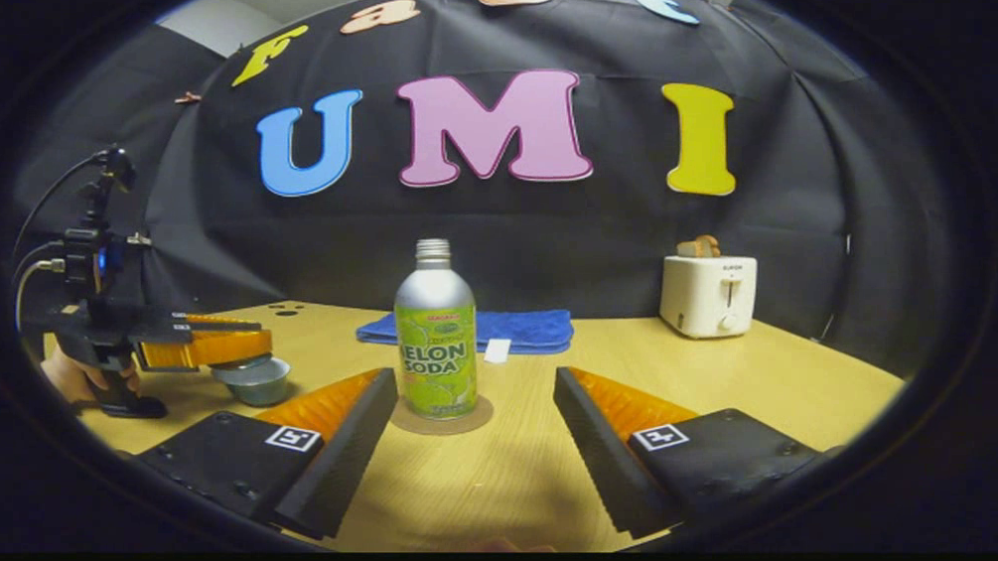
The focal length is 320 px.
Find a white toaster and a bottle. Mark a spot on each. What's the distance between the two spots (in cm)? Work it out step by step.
White toaster: at (709, 282), depth ≈ 37.8 cm
Bottle: at (436, 315), depth ≈ 23.3 cm
Offset across the image ≈ 37.9 cm
Depth offset = 37.8 − 23.3 = 14.5 cm
Distance = √(offset across the image² + depth offset²) = √(37.9² + 14.5²) = 40.6 cm
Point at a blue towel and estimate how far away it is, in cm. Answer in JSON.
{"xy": [537, 332], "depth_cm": 45.9}
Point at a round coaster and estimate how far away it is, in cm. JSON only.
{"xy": [405, 419], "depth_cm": 24.1}
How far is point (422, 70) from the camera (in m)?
0.564
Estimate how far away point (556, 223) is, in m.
0.574
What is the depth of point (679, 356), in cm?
35.2
